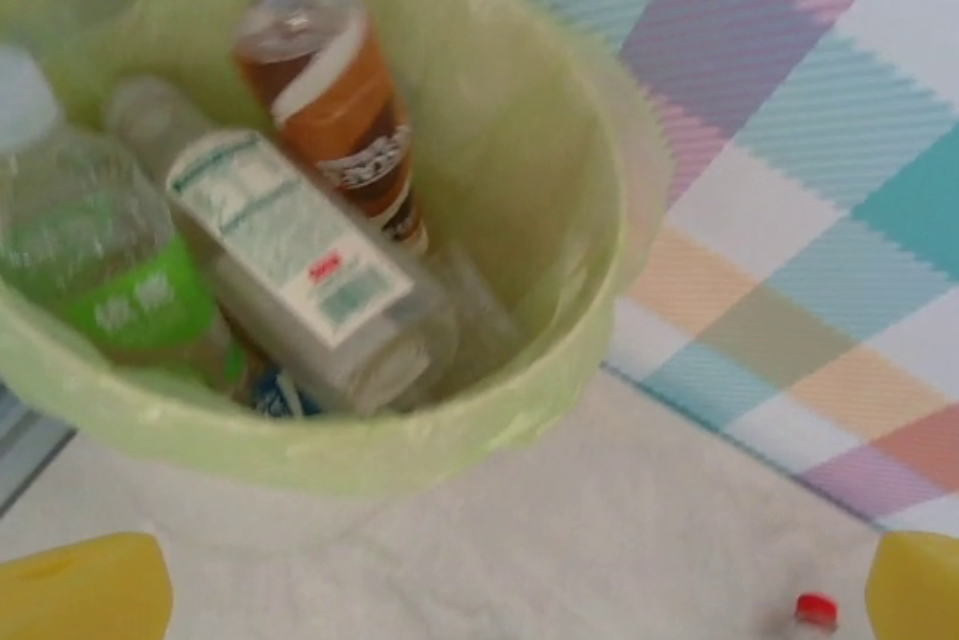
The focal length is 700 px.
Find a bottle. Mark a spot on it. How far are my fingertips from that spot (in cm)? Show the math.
Where the fingertips would meet: pixel (518, 570), depth ≈ 9.3 cm
Bottle: pixel (341, 307), depth ≈ 24.3 cm
Ahead = object depth − fingertip depth = 24.3 − 9.3 = 15.0 cm
Right of the fingertips ≈ -6.0 cm
Down from the fingertips ≈ -3.4 cm
Distance = √(ahead² + right² + down²) = √(15.0² + (-6.0)² + (-3.4)²) = 16.5 cm
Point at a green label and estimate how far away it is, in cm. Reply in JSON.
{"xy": [155, 307], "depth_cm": 24.5}
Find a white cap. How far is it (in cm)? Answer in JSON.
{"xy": [6, 107], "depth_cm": 19.8}
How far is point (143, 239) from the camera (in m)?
0.234
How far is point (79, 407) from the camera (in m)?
0.206
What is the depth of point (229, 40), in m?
0.364
